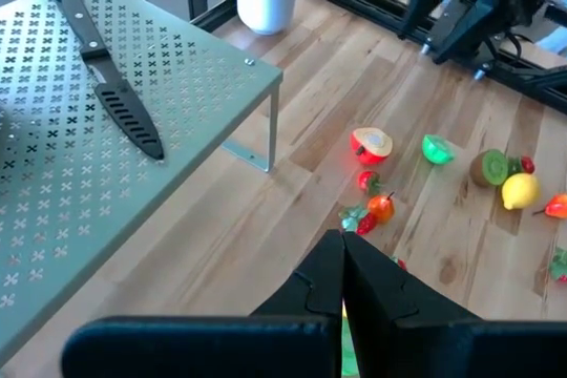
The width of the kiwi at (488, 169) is 1.9 in.
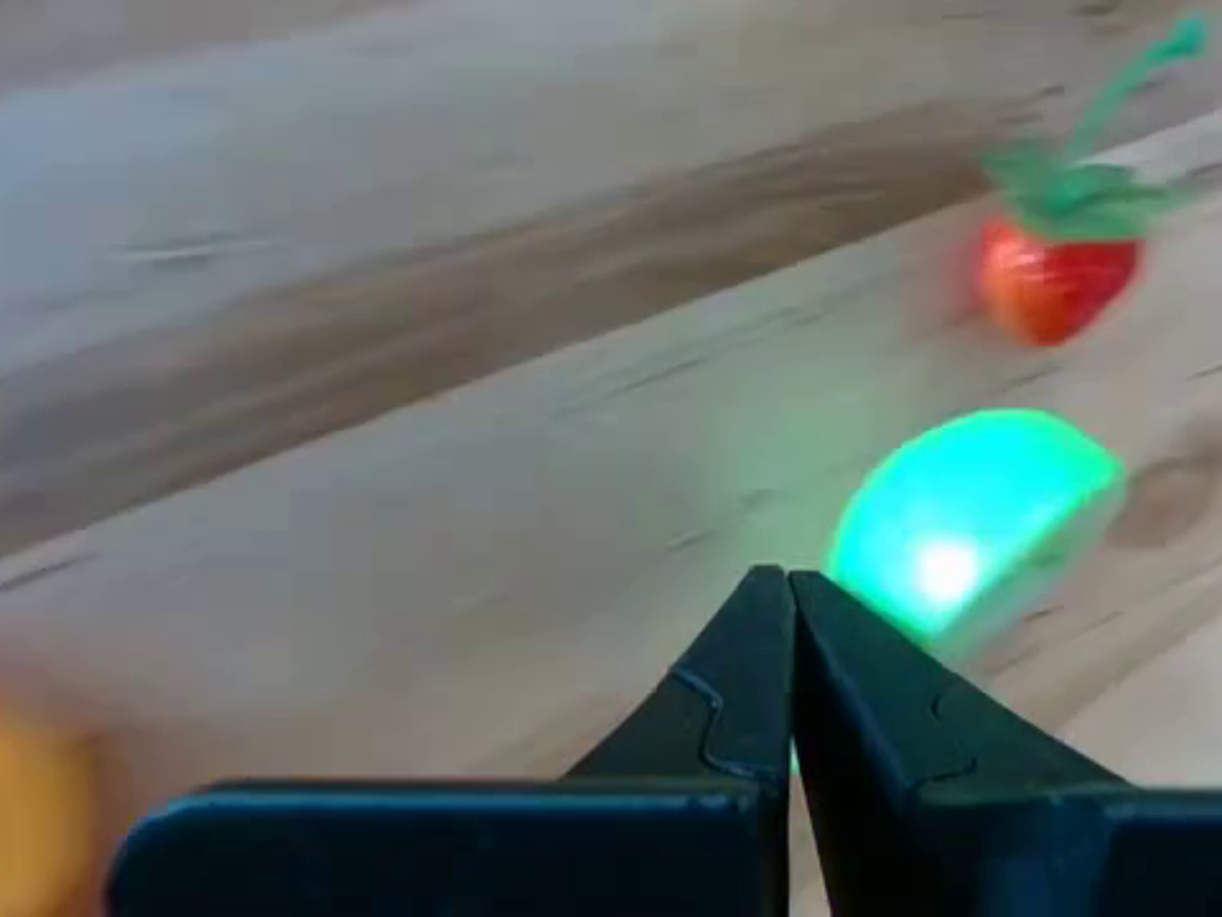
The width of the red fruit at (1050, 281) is 0.8 in.
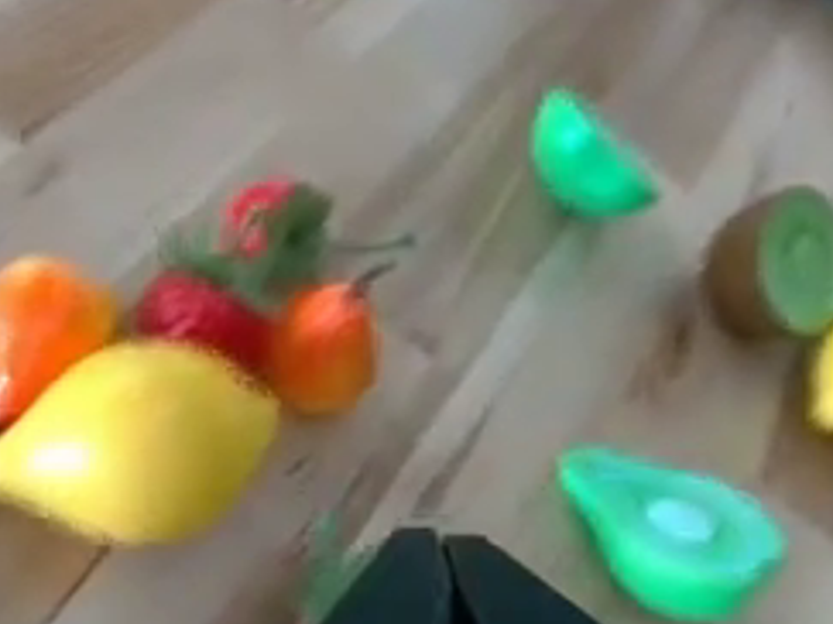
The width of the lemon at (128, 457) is 1.9 in.
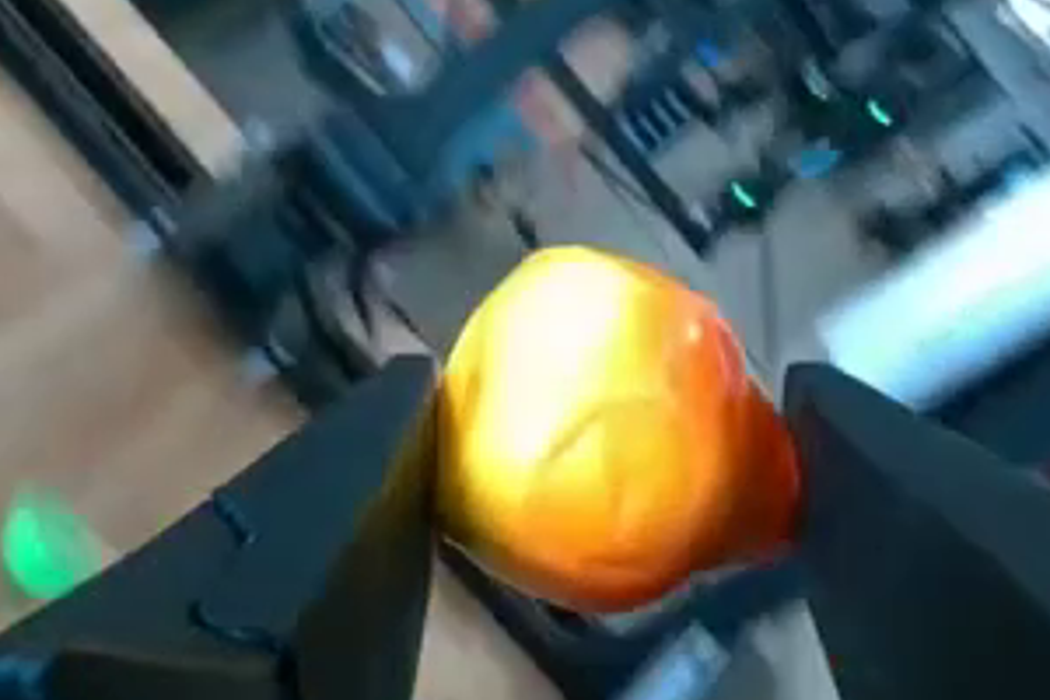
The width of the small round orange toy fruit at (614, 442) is 1.0 in.
